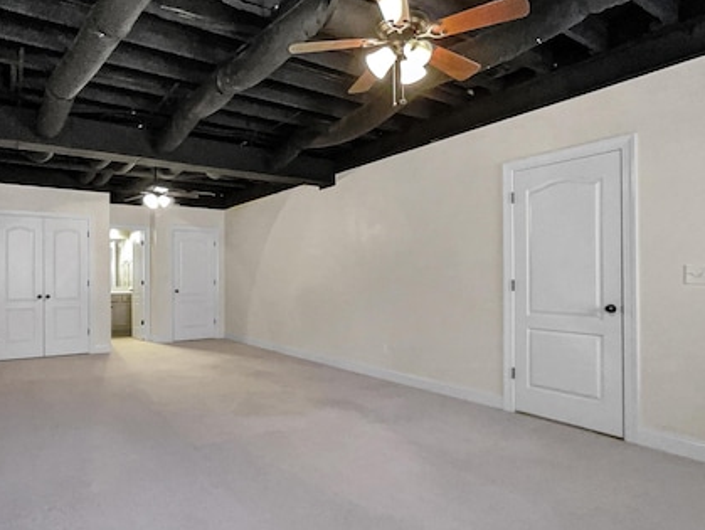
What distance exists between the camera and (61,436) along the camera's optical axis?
3.85m

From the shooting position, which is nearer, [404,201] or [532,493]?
[532,493]

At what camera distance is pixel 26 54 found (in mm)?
3570

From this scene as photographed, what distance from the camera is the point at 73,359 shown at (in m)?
7.12

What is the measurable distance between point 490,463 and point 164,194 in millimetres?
5537

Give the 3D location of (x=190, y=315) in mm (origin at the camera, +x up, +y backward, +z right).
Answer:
(-839, -9085, -2758)

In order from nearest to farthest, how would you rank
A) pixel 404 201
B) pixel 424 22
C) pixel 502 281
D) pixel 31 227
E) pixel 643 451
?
pixel 424 22, pixel 643 451, pixel 502 281, pixel 404 201, pixel 31 227

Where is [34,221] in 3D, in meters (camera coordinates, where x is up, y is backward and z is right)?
(0.60, -7.05, -4.41)

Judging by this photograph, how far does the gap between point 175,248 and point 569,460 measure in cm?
677

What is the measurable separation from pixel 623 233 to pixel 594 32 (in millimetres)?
1455

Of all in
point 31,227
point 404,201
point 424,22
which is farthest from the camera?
point 31,227

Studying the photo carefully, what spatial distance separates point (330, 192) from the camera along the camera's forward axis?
7.00 metres

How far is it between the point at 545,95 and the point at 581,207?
0.98 meters

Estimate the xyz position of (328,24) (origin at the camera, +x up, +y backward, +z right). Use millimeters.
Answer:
(1497, -3249, -149)

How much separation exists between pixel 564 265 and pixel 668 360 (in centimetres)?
96

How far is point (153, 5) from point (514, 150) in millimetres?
3241

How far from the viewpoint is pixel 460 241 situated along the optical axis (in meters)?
5.36

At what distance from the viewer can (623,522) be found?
294 centimetres

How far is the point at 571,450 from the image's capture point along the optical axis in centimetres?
400

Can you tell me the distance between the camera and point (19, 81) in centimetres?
403

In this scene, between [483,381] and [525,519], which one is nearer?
[525,519]

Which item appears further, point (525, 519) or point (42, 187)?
point (42, 187)

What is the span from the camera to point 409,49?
2853 mm
